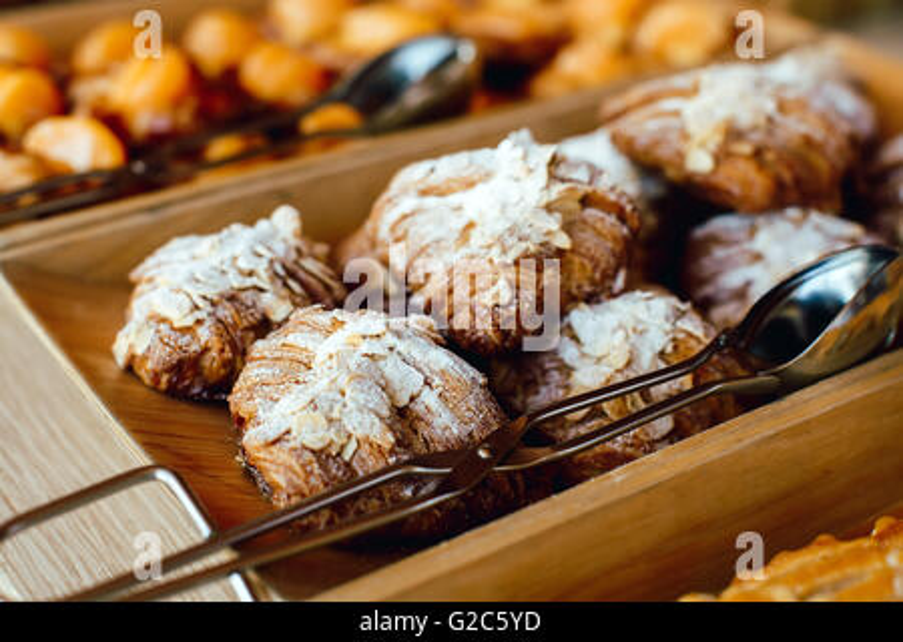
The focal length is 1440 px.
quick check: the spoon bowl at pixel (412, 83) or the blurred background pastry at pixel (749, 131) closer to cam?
The blurred background pastry.
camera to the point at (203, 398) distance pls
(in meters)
0.465 m.
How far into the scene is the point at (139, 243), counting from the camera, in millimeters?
524 mm.
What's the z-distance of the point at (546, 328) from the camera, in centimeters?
45.4 cm.
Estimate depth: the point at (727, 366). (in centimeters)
46.2 cm.
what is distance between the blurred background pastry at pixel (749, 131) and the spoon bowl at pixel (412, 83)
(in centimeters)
18.9 cm.
